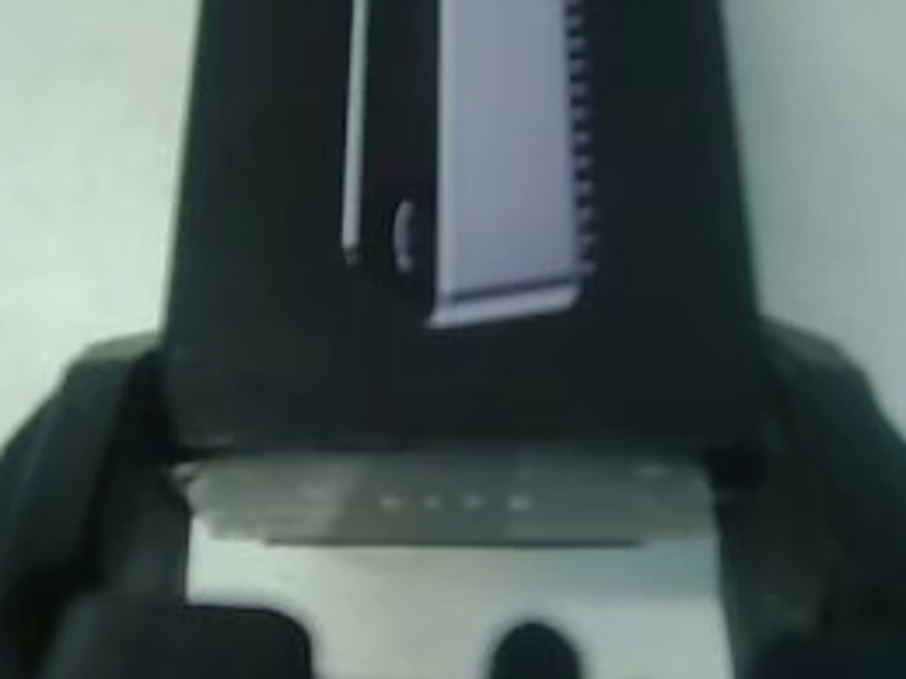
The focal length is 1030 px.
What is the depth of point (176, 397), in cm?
9.5
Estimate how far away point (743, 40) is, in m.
0.155
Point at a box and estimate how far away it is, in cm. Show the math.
Location: (463, 285)
Edge pixels: (194, 84), (729, 84)
Apparent span = 729 - 194 = 535 px
Actual span ≈ 5.5 cm
Distance from the camera = focal length * actual span / apparent span = 1030 * 5.5 / 535 = 10.6 cm
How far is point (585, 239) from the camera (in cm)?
9.9
